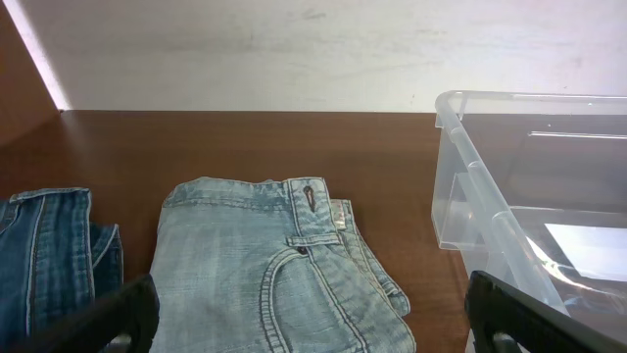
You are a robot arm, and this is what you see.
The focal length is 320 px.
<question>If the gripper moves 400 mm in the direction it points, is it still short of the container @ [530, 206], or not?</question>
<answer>no</answer>
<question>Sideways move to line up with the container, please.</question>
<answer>right by 250 mm</answer>
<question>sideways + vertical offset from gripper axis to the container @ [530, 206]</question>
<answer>right by 250 mm and down by 119 mm</answer>
